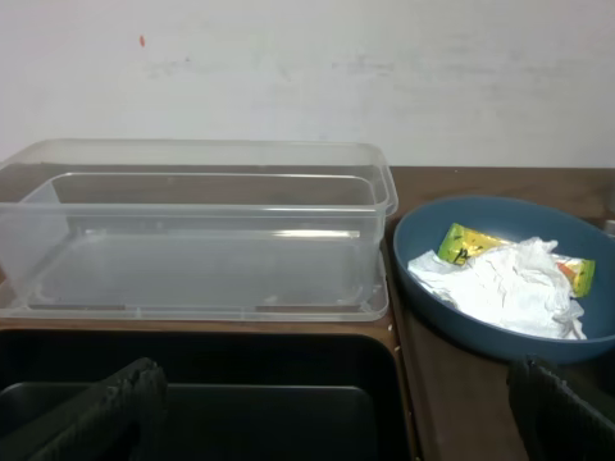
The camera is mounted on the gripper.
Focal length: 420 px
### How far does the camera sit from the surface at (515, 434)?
Looks like 9.8 in.

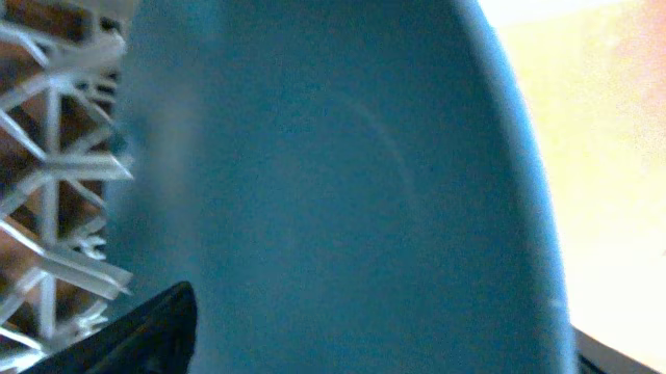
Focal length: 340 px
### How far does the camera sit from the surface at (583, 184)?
Looks like 15.8 in.

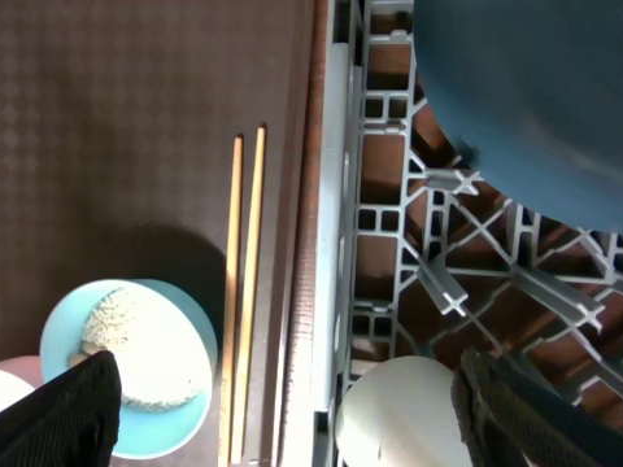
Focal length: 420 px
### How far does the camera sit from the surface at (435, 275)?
Looks like 8.9 in.

